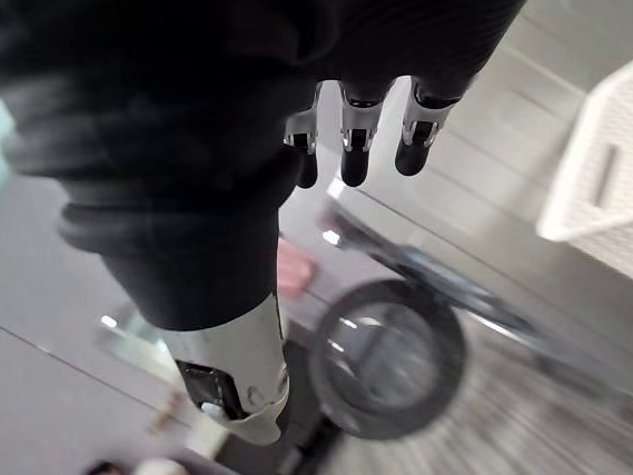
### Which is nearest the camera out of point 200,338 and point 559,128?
Point 200,338

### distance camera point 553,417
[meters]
0.820 meters

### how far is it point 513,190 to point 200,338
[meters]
0.507 meters

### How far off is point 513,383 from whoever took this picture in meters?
0.859 meters

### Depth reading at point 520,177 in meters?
0.477 meters

